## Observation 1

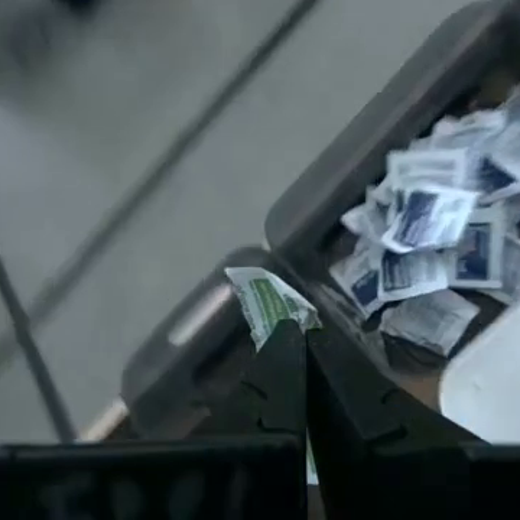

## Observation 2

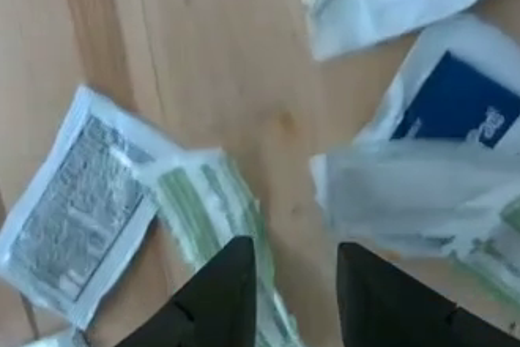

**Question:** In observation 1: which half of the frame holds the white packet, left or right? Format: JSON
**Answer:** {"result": "right"}

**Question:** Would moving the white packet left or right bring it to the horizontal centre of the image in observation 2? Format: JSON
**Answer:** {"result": "right"}

